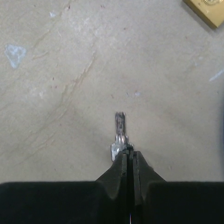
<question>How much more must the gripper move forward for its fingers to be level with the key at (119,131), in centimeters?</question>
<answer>1.7 centimetres</answer>
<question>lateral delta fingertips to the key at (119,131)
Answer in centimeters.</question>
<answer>left 0.8 centimetres</answer>
